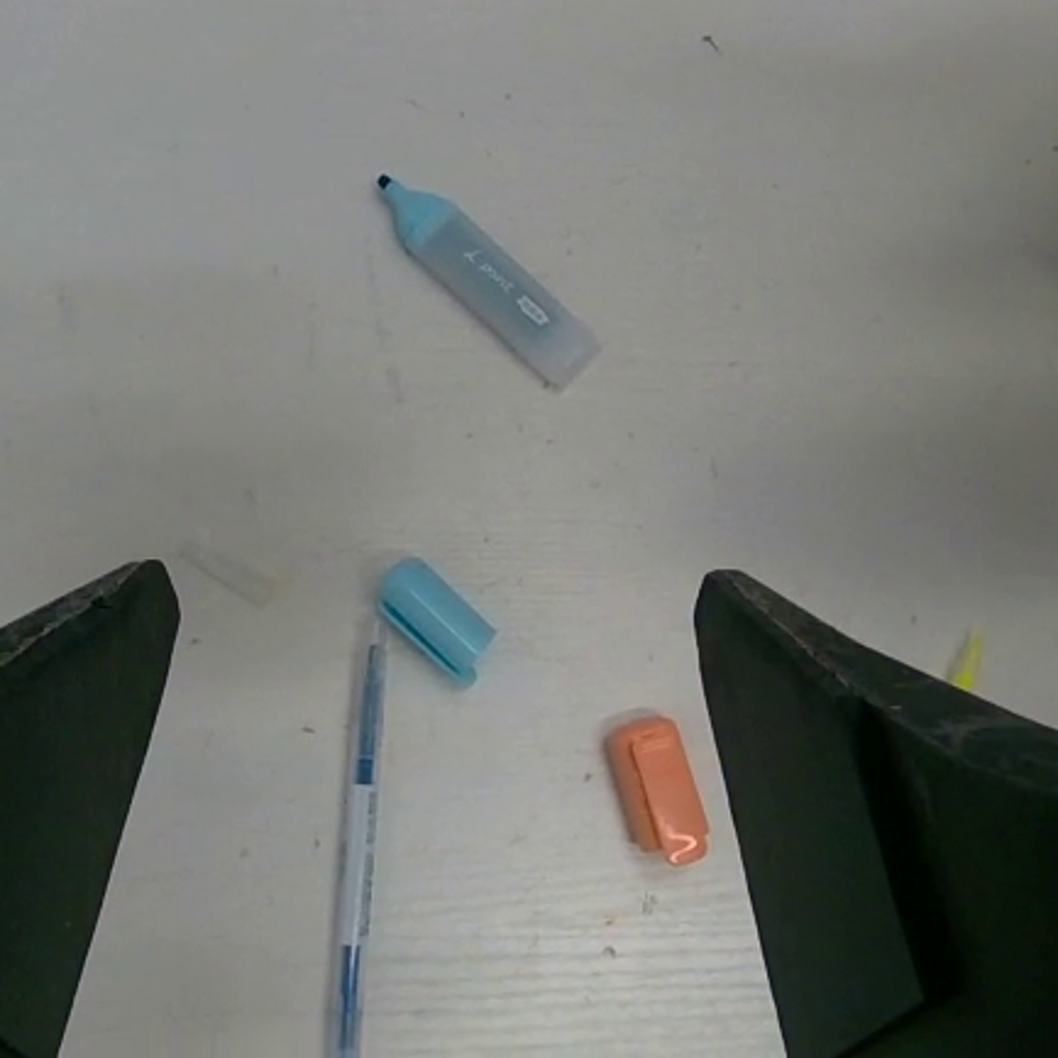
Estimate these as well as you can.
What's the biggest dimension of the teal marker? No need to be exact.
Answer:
10cm.
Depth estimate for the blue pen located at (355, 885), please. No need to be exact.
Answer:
30cm.
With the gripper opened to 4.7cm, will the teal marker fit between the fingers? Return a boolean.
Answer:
True
